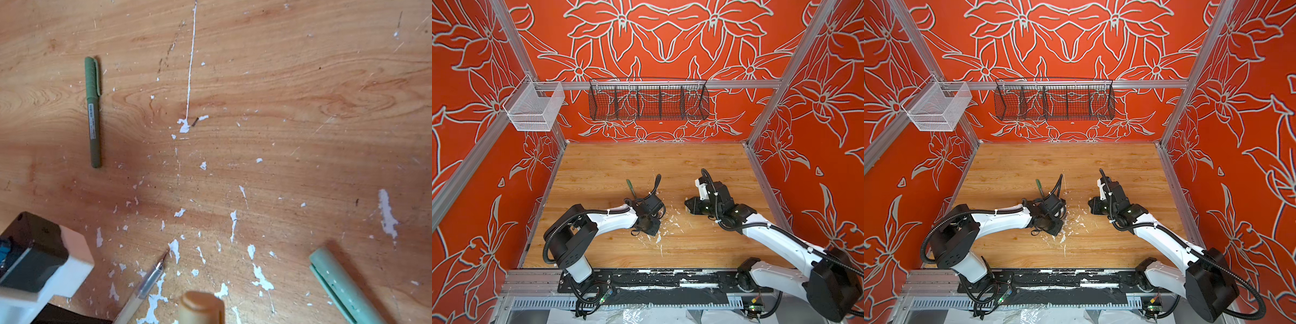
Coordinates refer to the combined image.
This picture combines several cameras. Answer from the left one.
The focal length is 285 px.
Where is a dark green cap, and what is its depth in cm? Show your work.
Pixel: (92, 76)
Edges: (90, 57), (94, 98)
Apparent size = sqrt((94 - 90)**2 + (98 - 57)**2) = 41 px
Actual size ~ 5.2 cm
Distance from the camera = focal length * actual size / apparent size = 285 * 5.2 / 41 = 36.1 cm
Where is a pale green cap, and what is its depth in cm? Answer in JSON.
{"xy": [351, 296], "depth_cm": 16.8}
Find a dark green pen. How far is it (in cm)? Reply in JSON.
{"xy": [92, 116], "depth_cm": 32.9}
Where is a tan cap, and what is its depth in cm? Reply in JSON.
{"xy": [200, 310], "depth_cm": 8.4}
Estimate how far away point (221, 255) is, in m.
0.227
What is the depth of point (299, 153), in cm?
21.1
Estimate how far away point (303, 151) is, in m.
0.210
